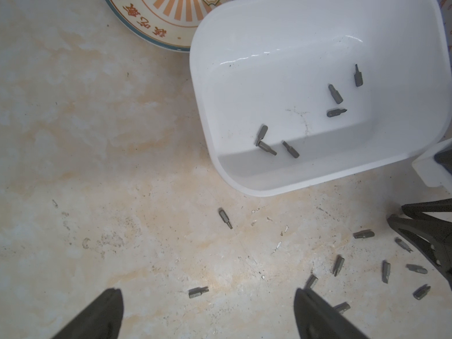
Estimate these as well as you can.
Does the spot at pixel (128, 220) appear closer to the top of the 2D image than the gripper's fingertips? Yes.
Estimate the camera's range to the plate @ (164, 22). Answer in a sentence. Looking through the camera, the plate @ (164, 22) is about 22.2 centimeters away.
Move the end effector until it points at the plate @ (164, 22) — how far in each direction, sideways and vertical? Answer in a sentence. To center the plate @ (164, 22) on the tool axis, the gripper moves 4.1 centimeters left and 13.9 centimeters up.
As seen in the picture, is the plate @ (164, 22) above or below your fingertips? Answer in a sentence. The plate @ (164, 22) appears above the fingertips in the picture.
